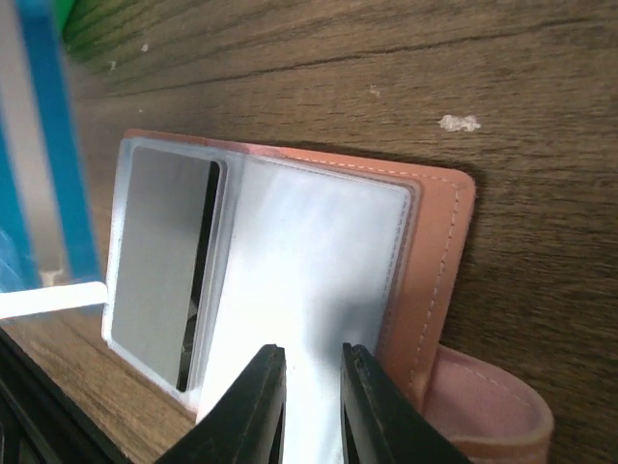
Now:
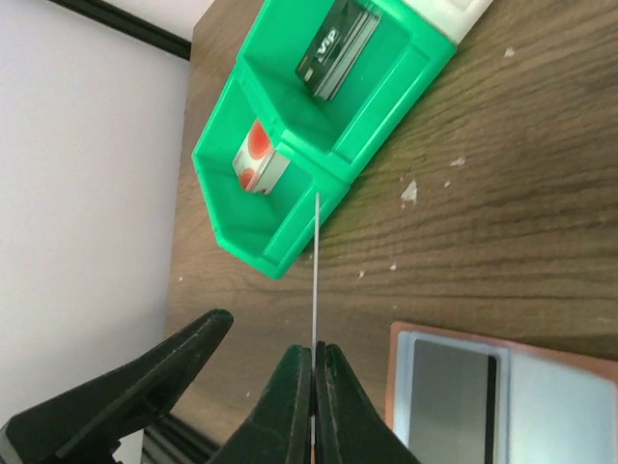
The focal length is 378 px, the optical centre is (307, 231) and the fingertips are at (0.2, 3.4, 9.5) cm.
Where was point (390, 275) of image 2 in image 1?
[141, 60]
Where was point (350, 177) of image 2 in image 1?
out of view
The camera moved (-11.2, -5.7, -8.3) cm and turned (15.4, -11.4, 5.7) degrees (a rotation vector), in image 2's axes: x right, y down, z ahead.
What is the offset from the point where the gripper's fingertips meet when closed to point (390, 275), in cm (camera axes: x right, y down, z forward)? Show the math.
In image 1: (141, 60)
Lens distortion: small
Without the rotation = (141, 60) rotated by (-15.4, 11.4, -5.7) degrees = (224, 190)
Disparity in x = 224 - 390 = -166 px
Pixels from centre = 224 - 307 = -83 px
Depth = (focal length * move right - pixels from centre * move ahead) / disparity = (378 * (-11.2) - (-83) * (-8.3)) / (-166) = (-4233.6 - 688.9) / (-166) = -4922.5 / (-166) = 29.7 cm
Right of the camera = (x - centre x) * depth / focal length = (390 - 307) * 29.7 / 378 = 6.5 cm
Down from the camera = (y - centre y) * depth / focal length = (275 - 231) * 29.7 / 378 = 3.5 cm
Offset = (right, down, depth) - fingertips = (6.5, 3.5, 29.7) - (0.2, 3.4, 9.5) = (6.3, 0.1, 20.2) cm
If I closed now, would that point be between the fingertips? no
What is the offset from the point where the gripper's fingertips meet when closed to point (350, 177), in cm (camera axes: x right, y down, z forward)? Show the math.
In image 1: out of view, so can't triangulate
Estimated depth ~ 29.6 cm
Right of the camera = (x - centre x) * depth / focal length = (350 - 307) * 29.6 / 378 = 3.4 cm
Down from the camera = (y - centre y) * depth / focal length = (177 - 231) * 29.6 / 378 = -4.2 cm
Offset = (right, down, depth) - fingertips = (3.4, -4.2, 29.6) - (0.2, 3.4, 9.5) = (3.2, -7.6, 20.1) cm
If I closed now, would that point be between the fingertips? no
